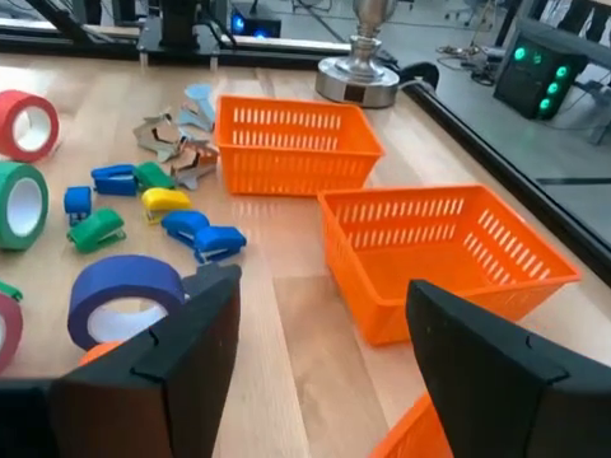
the depth at point <252, 166>?
[A] 36.1 centimeters
[B] 292.3 centimeters
[C] 145.6 centimeters
[D] 72.5 centimeters
A
Depth ordering question: point <273, 209> in front of point <200, 87> relative to the camera?
[A] No
[B] Yes
B
Please estimate how far point <80, 326> lies from point <168, 54>.
[A] 95.6 centimeters
[B] 52.8 centimeters
[C] 173.1 centimeters
[D] 29.2 centimeters
B
Distance to point <535, 50> exceeds distance to point <168, 54> by how much?
[A] 415.9 centimeters
[B] 143.8 centimeters
[C] 244.6 centimeters
C
From the camera's point of view, is point <116, 421> or point <80, 326> farther away?
[A] point <116, 421>
[B] point <80, 326>
B
